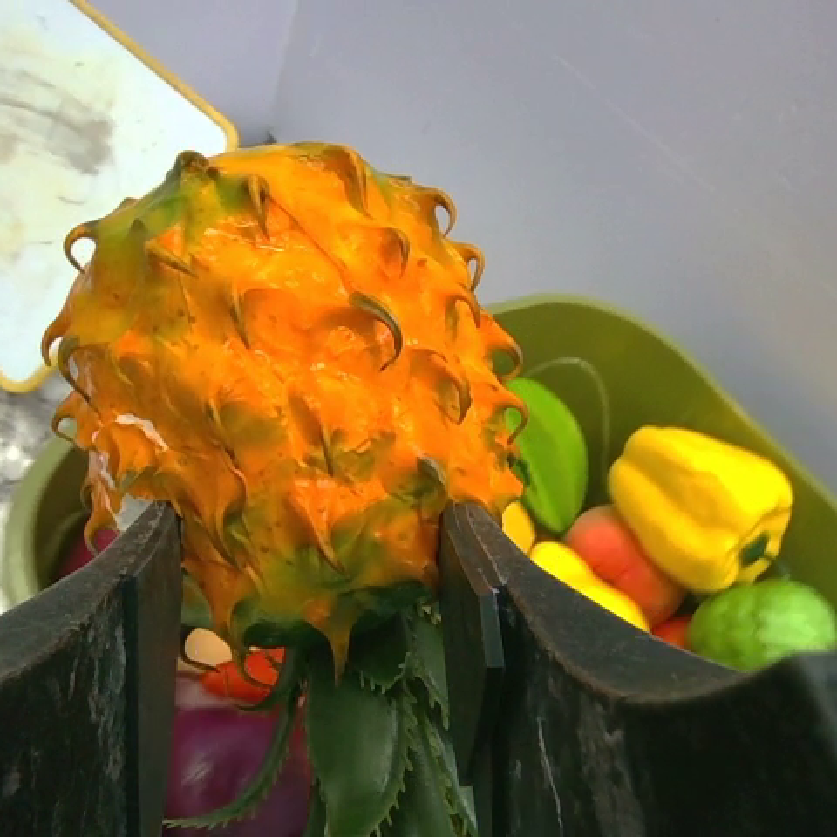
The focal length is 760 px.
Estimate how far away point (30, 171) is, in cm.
48.2
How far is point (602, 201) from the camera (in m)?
0.501
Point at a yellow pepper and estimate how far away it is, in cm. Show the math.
Location: (700, 492)
Opposite edges: (664, 570), (727, 444)
Size in pixels = sqrt((727 - 664)**2 + (570 - 444)**2) = 141 px
True size ~ 7.5 cm
Distance = focal length * true size / size in pixels = 760 * 7.5 / 141 = 40.4 cm
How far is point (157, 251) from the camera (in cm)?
13.1
